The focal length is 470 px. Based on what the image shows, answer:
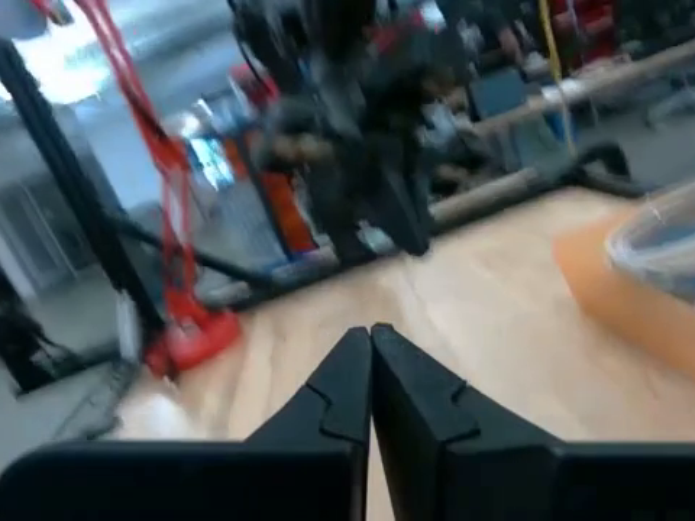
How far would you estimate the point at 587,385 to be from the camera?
350 millimetres

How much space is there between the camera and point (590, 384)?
35.0 centimetres

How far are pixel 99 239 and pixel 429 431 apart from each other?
77.1 cm

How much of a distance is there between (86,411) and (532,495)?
0.728 m

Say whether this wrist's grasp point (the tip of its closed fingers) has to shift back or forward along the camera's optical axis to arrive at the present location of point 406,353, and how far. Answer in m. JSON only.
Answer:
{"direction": "back", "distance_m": 0.022}

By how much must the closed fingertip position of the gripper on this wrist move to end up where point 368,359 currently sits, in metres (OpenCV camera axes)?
(0.000, -0.002, -0.025)

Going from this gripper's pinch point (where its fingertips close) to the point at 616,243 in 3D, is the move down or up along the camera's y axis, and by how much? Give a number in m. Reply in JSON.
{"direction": "up", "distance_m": 0.033}

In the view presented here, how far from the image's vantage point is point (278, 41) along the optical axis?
1.264ft

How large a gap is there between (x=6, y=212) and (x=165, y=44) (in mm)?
2411

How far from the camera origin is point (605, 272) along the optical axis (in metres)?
0.370

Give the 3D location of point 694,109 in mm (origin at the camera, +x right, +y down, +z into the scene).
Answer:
(2905, -1271, 4090)

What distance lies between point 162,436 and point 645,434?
44.3 centimetres

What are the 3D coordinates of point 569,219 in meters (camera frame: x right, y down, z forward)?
(0.299, -0.056, 0.650)

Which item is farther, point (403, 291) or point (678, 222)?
point (403, 291)

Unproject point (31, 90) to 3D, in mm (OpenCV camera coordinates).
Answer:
(-459, -247, 648)

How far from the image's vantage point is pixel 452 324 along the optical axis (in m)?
0.499

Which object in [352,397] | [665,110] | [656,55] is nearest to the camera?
[352,397]

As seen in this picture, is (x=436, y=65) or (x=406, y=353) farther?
(x=436, y=65)

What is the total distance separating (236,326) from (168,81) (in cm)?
476.6

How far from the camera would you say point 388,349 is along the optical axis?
0.090m

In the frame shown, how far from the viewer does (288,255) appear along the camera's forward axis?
2982 millimetres

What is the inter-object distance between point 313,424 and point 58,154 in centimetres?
77.1

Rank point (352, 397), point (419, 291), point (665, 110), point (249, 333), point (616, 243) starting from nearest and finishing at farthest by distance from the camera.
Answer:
point (352, 397), point (616, 243), point (419, 291), point (249, 333), point (665, 110)

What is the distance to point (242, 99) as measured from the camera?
301.2cm

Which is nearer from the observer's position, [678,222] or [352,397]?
[352,397]

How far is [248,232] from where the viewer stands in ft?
9.917

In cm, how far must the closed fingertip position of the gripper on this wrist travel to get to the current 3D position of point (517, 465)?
6.9
